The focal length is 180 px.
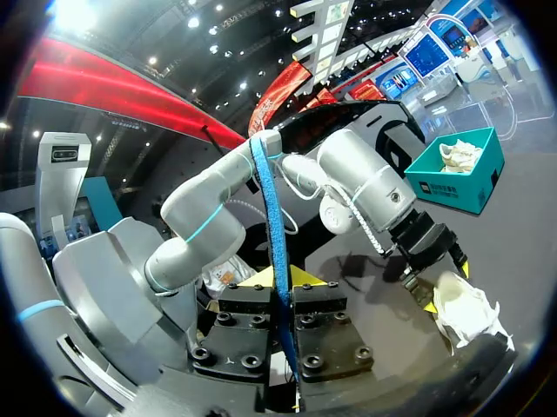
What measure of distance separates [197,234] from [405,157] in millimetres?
3000

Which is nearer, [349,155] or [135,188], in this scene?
[349,155]

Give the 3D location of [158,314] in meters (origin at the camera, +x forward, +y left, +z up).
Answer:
(0.269, 0.256, -0.241)

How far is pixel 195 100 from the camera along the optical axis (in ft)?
16.247

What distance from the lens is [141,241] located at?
0.413 m

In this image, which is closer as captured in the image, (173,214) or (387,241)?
(173,214)

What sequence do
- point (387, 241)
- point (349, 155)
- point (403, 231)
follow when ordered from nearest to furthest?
1. point (403, 231)
2. point (349, 155)
3. point (387, 241)

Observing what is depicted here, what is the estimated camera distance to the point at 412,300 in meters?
0.321

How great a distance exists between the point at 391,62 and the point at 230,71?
6537 mm

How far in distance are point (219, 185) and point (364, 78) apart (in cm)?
842.4

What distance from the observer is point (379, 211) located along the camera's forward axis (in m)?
0.258

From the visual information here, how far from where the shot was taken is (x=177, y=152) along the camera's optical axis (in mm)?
6120

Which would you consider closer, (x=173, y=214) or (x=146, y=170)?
(x=173, y=214)

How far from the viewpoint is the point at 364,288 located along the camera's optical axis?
1.625 feet

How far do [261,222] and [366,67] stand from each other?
826.4 cm

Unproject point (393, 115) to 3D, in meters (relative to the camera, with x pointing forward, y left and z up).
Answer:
(2.330, -1.815, 1.358)

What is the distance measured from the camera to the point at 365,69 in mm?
6020

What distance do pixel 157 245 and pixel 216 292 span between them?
745mm

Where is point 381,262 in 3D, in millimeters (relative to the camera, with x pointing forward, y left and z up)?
(537, -345, -213)

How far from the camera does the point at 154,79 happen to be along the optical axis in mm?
3365

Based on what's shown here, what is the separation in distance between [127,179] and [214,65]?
500.8 cm

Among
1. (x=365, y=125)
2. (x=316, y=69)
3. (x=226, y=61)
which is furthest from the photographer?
(x=316, y=69)

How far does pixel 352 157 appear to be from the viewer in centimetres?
28.2
